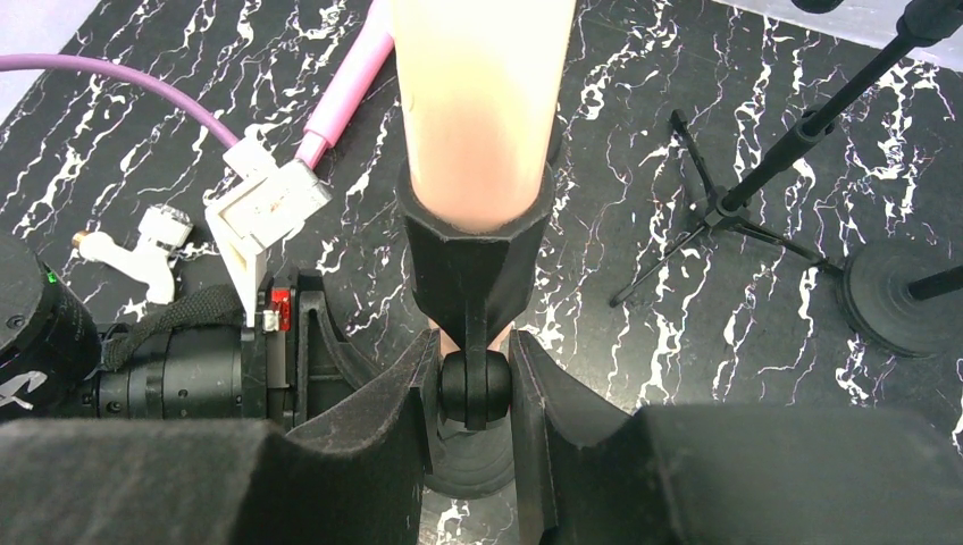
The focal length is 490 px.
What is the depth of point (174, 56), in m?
0.53
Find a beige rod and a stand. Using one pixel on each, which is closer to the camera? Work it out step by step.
Beige rod: pixel (479, 48), depth ≈ 8.2 cm
Stand: pixel (924, 28), depth ≈ 22.8 cm
Compare the depths: 8.2 < 22.8
Closer to the camera: beige rod
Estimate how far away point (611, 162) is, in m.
0.49
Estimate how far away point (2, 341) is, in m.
0.15
